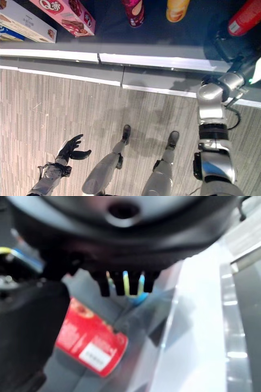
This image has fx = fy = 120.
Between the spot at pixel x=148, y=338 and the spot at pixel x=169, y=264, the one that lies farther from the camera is the spot at pixel x=148, y=338.
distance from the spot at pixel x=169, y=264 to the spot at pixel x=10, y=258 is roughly 15 cm
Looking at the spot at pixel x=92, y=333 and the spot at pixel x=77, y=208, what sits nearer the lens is the spot at pixel x=77, y=208.
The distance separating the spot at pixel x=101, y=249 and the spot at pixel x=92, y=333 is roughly 14 cm.
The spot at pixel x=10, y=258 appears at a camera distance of 12 cm.
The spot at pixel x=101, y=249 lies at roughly 6 cm from the camera.
